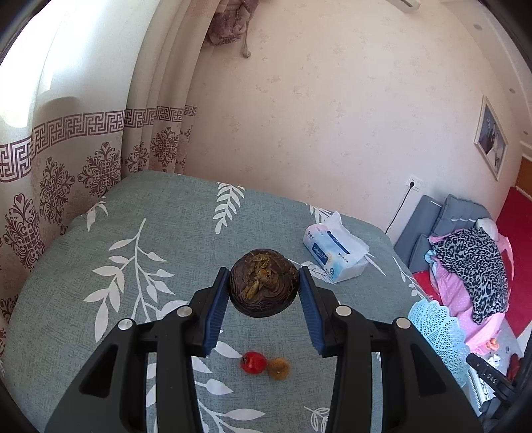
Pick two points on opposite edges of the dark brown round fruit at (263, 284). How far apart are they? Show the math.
Actual size ≈ 3.9 cm
Opposite edges: (262, 317), (266, 249)
Apparent size = √((266 - 262)² + (317 - 249)²) = 68 px
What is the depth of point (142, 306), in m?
0.208
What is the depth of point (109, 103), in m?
0.286
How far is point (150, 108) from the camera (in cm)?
43.2
